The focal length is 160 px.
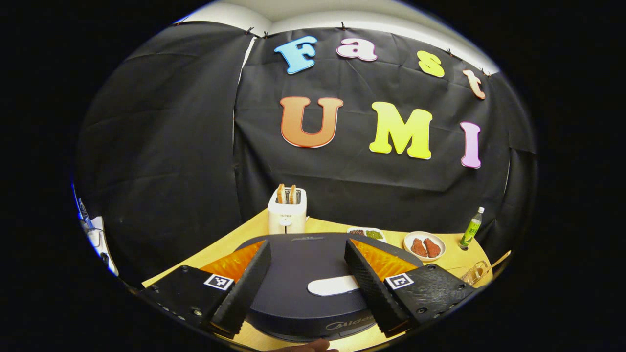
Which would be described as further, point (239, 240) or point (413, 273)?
point (239, 240)

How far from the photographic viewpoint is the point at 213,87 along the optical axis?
0.59 meters

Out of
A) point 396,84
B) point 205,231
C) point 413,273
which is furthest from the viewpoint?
point 205,231

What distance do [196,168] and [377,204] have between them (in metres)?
0.97

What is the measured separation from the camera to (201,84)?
525mm

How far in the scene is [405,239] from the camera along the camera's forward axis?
494mm

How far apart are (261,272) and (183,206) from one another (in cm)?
85.4

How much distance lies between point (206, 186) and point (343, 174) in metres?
0.74

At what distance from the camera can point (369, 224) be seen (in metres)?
0.76

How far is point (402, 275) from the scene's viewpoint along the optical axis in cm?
6.6

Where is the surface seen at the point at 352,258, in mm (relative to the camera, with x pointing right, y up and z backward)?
(36, -80, -119)

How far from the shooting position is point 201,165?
0.69 metres

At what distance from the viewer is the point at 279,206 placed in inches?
19.13

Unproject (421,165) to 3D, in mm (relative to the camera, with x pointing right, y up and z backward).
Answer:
(555, 76, -652)

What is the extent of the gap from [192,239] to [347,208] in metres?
0.95

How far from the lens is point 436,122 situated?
575 millimetres

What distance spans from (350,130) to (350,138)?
4.0cm

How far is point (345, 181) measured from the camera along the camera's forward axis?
29.26 inches

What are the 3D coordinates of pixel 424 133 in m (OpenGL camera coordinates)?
(0.571, 0.264, -0.609)

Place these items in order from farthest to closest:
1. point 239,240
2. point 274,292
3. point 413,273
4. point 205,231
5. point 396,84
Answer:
point 205,231 > point 396,84 > point 239,240 > point 274,292 > point 413,273

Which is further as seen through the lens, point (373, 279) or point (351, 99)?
point (351, 99)

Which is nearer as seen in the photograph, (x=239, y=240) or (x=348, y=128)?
(x=239, y=240)

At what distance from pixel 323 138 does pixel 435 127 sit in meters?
0.61
